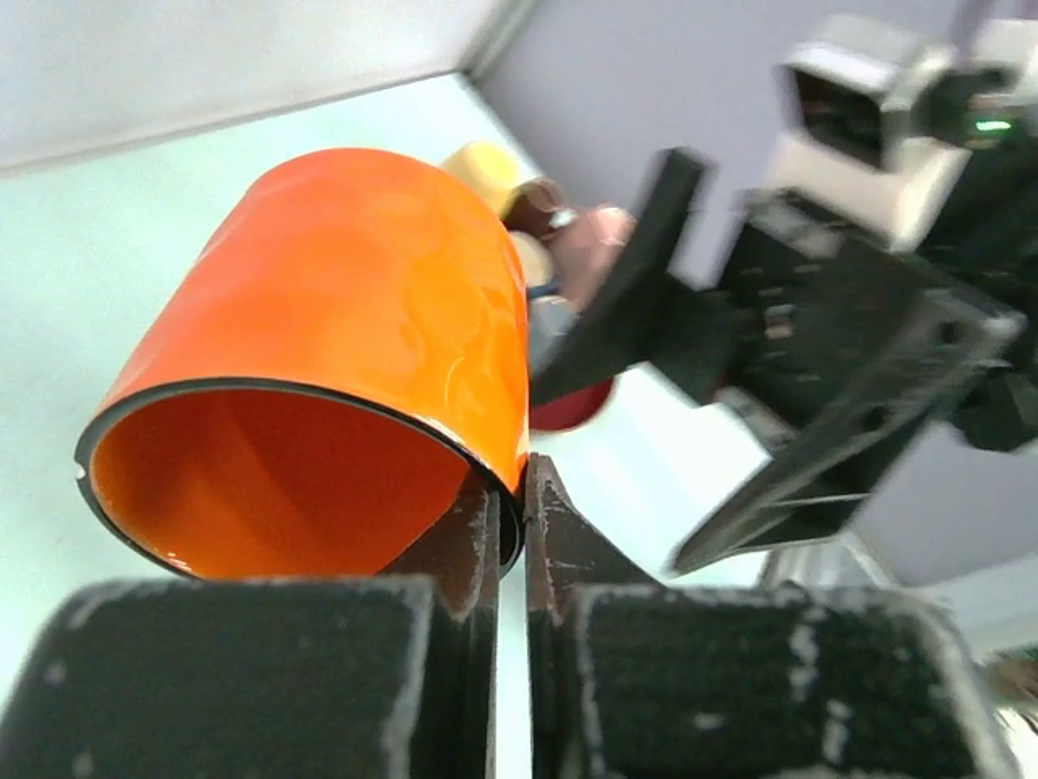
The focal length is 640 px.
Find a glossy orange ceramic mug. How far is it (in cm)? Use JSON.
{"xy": [300, 414], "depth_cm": 17.3}
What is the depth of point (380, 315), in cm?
12.0
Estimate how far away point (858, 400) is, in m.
0.21
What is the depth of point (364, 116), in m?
0.67
